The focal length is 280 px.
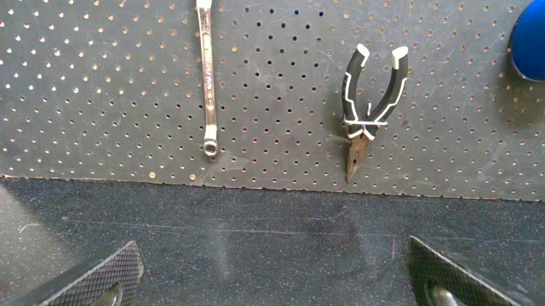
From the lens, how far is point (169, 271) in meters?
0.25

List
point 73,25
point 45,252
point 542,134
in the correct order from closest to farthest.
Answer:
point 45,252 < point 73,25 < point 542,134

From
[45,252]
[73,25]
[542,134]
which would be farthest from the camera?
[542,134]

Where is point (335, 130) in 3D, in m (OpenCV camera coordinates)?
(0.082, -0.028, 0.330)

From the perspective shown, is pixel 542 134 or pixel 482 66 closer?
pixel 482 66

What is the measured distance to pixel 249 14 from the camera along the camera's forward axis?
28.7 centimetres

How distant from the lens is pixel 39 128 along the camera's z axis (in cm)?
33.6

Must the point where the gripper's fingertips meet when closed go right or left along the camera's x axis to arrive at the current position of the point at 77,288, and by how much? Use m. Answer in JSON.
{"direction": "left", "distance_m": 0.049}

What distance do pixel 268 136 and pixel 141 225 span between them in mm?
174

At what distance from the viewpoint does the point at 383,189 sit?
14.04 inches

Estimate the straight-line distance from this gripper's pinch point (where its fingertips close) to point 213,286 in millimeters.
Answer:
173

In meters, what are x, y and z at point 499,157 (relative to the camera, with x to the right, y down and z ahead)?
(0.286, 0.005, 0.336)

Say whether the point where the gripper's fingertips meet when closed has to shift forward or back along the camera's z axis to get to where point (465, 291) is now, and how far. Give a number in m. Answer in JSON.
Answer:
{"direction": "back", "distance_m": 0.031}

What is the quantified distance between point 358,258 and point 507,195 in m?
0.24

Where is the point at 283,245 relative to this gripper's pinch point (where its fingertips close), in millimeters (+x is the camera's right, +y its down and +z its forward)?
(18, 59, 187)

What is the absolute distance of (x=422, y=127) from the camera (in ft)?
1.07

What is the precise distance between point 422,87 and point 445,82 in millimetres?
25

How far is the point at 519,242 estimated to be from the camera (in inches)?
11.82

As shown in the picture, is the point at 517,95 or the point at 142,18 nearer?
the point at 142,18

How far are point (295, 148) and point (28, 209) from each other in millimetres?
315

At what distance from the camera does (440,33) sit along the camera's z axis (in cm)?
29.0

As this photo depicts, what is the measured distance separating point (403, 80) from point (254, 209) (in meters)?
0.21

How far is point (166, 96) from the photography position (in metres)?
0.32

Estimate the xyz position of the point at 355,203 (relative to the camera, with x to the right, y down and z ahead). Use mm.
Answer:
(111, 62, 344)

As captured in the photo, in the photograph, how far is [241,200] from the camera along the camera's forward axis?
34.0 cm

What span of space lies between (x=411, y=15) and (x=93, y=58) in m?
0.35

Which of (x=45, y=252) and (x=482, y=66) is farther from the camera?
(x=482, y=66)
